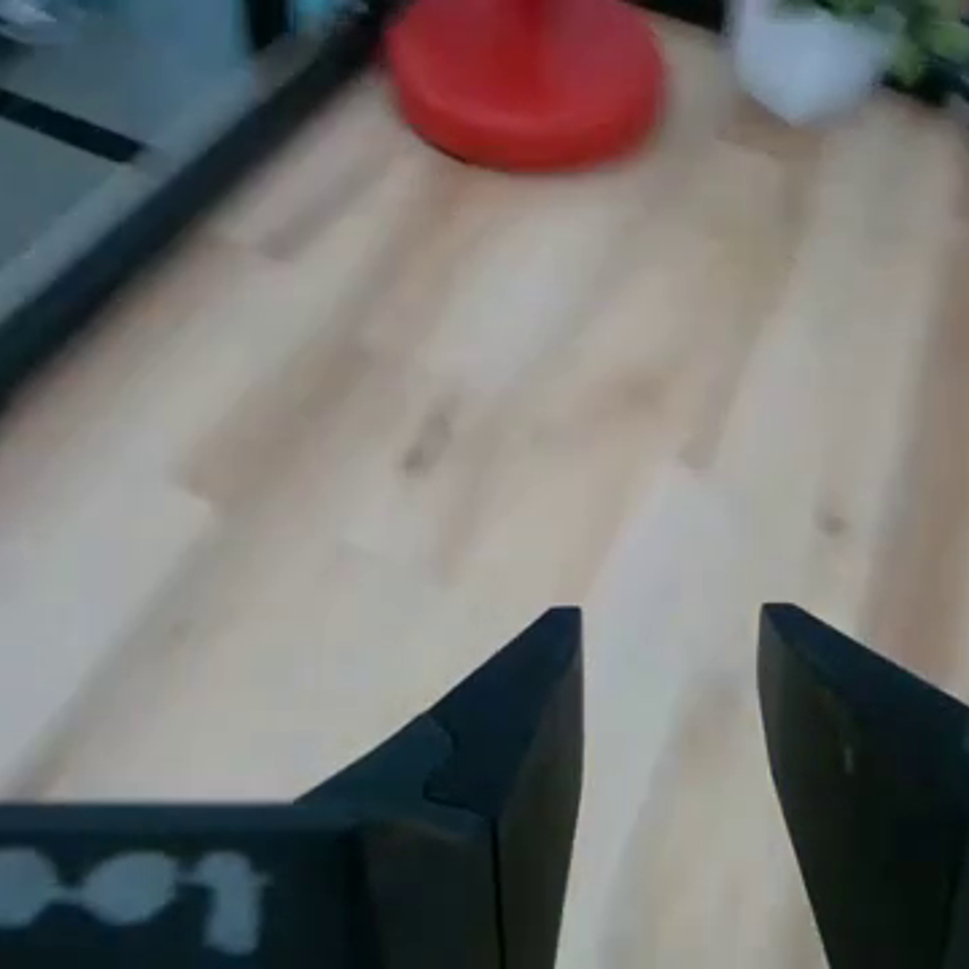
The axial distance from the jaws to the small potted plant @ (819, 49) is 39 cm.
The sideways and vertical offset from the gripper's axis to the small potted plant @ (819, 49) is 10 cm right and 12 cm up.
